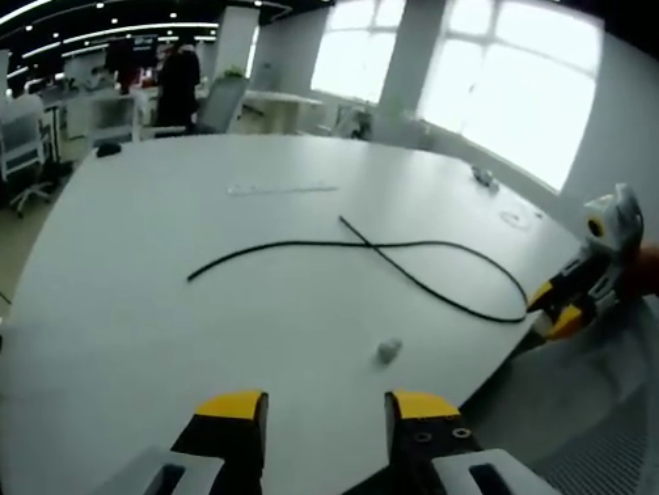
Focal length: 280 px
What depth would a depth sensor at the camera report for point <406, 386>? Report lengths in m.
0.286 meters
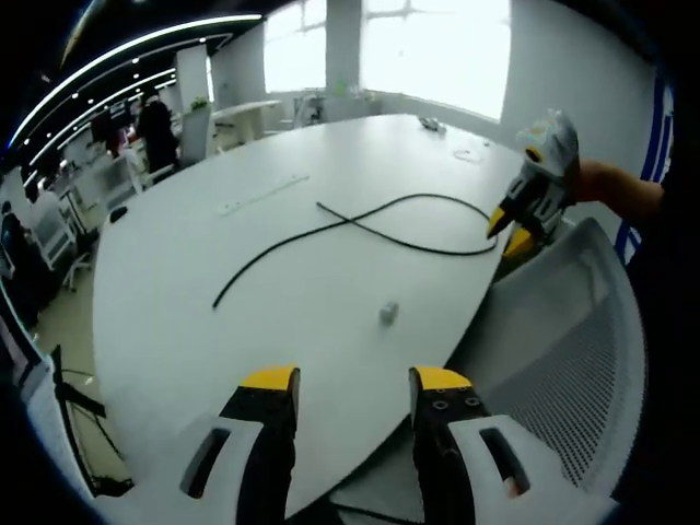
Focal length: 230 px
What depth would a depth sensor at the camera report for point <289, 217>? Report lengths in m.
0.510 meters
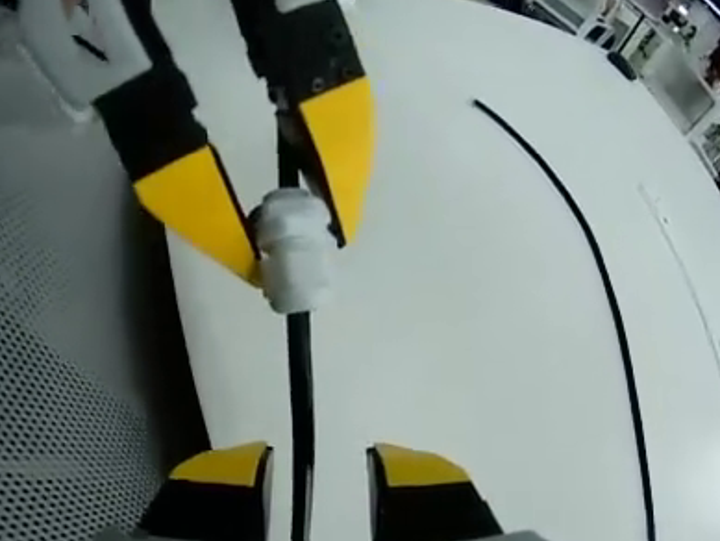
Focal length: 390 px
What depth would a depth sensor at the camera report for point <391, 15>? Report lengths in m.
0.449 meters
